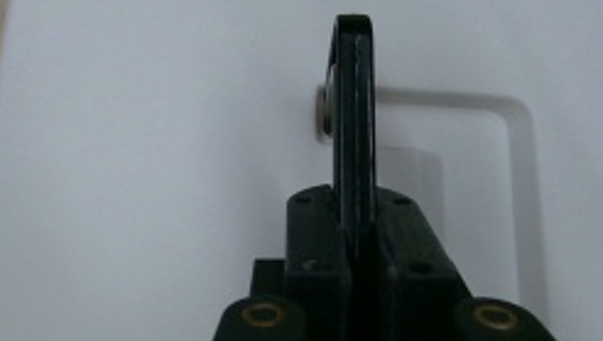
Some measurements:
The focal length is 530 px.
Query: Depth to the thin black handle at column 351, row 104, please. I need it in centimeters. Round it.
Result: 10 centimetres.
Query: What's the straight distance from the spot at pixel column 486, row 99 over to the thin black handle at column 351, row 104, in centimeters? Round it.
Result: 6 centimetres.
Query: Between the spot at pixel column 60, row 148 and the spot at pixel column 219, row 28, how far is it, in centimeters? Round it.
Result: 5 centimetres.
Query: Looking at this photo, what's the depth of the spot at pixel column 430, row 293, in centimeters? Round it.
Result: 7 centimetres.
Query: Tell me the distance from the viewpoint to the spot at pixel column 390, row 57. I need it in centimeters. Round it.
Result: 14 centimetres.
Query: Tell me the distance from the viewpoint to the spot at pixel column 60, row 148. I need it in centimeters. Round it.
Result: 11 centimetres.
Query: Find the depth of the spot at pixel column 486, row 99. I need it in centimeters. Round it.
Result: 14 centimetres.
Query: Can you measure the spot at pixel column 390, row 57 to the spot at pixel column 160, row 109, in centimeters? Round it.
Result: 6 centimetres.
